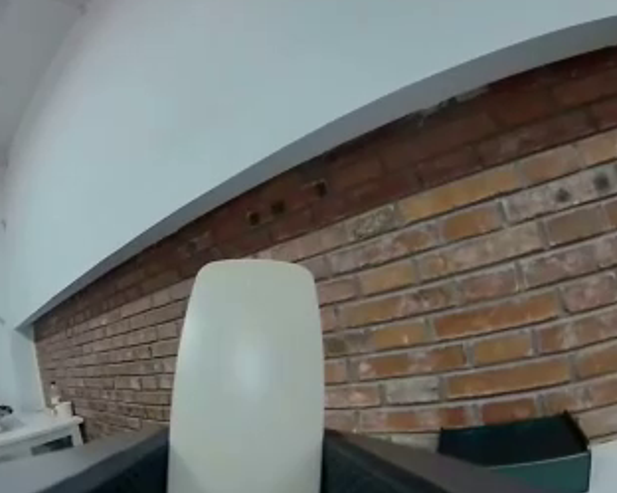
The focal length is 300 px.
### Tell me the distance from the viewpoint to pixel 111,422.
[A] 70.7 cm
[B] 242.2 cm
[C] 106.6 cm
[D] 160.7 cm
C

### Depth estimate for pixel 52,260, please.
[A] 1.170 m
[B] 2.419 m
A

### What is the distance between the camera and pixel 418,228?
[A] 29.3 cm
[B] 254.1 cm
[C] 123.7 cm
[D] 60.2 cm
D

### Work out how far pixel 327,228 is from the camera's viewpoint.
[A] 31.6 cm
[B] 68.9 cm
B

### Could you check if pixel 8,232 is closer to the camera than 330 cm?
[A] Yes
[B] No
A

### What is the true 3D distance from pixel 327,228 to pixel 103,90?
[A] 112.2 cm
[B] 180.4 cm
A

